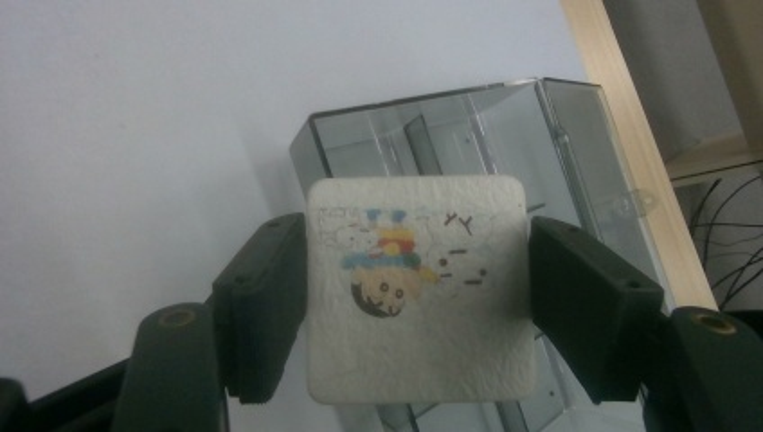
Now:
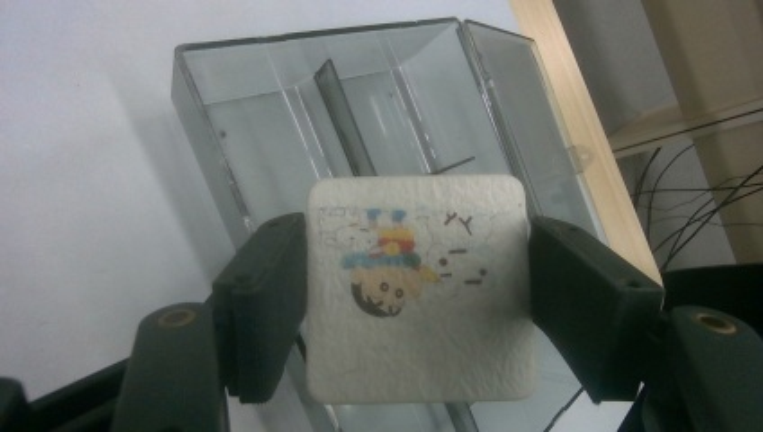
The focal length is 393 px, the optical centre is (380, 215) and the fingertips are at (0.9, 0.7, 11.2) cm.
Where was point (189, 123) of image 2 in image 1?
[303, 168]
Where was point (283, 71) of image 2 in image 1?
[378, 124]
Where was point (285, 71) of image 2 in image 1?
[379, 124]
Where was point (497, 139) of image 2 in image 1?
[568, 187]
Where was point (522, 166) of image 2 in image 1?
[591, 212]
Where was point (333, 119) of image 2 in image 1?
[417, 161]
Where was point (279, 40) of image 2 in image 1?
[387, 106]
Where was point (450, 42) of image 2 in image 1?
[528, 97]
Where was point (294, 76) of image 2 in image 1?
[386, 127]
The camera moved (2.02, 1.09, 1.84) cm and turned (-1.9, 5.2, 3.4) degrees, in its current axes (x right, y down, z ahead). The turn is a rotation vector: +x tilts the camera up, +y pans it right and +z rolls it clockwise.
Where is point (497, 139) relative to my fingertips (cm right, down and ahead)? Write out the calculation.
Match in image 1: (568, 187)
Lens distortion: small
With the camera's turn undone = (568, 187) rotated by (1.9, -5.2, -3.4) degrees = (524, 165)
Disparity in x = 524 - 497 = 27 px
Pixels from centre = 524 - 380 = 144 px
Depth = (focal length * move right - pixels from centre * move ahead) / disparity = (393 * 2.02 - 144 * 1.84) / 27 = (793.86 - 264.96) / 27 = 528.9 / 27 = 19.6 cm
Right of the camera = (x - centre x) * depth / focal length = (497 - 380) * 19.6 / 393 = 5.8 cm
Down from the camera = (y - centre y) * depth / focal length = (139 - 215) * 19.6 / 393 = -3.8 cm
Offset = (right, down, depth) - fingertips = (5.8, -3.8, 19.6) - (0.9, 0.7, 11.2) = (4.9, -4.5, 8.4) cm
If I closed now, would that point be between the fingertips? no
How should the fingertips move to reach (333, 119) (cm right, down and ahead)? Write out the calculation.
Match in image 1: (417, 161)
Lens distortion: small
With the camera's turn undone = (417, 161) rotated by (1.9, -5.2, -3.4) degrees = (378, 147)
Disparity in x = 378 - 333 = 45 px
Pixels from centre = 378 - 380 = -2 px
Depth = (focal length * move right - pixels from centre * move ahead) / disparity = (393 * 2.02 - (-2) * 1.84) / 45 = (793.86 - (-3.68)) / 45 = 797.54 / 45 = 17.7 cm
Right of the camera = (x - centre x) * depth / focal length = (333 - 380) * 17.7 / 393 = -2.1 cm
Down from the camera = (y - centre y) * depth / focal length = (119 - 215) * 17.7 / 393 = -4.3 cm
Offset = (right, down, depth) - fingertips = (-2.1, -4.3, 17.7) - (0.9, 0.7, 11.2) = (-3.0, -5.0, 6.5) cm
If I closed now, would that point be between the fingertips? no
